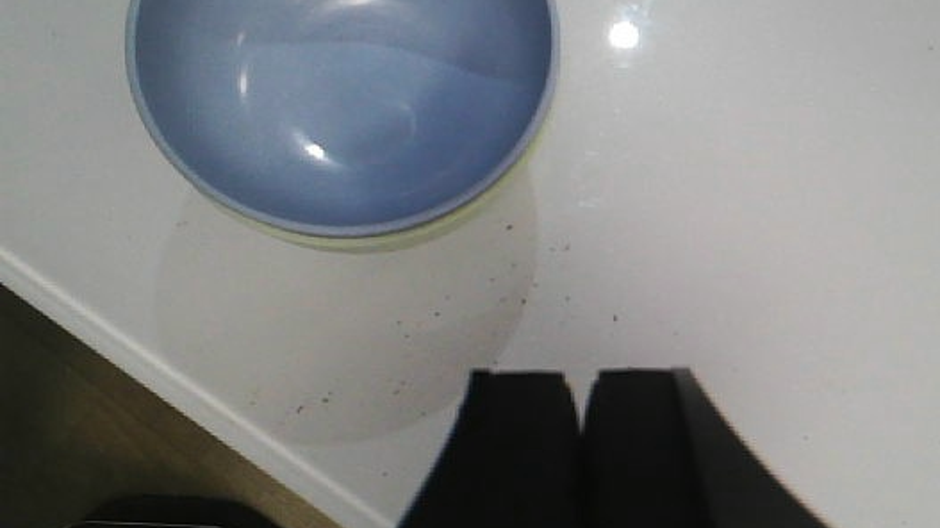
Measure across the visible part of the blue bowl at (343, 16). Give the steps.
True size ~ 13.4 cm
Opposite edges: (127, 44), (555, 44)
Apparent size = 555 - 127 = 428 px
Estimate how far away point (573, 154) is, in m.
0.351
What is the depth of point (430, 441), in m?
0.308
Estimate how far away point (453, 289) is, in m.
0.328
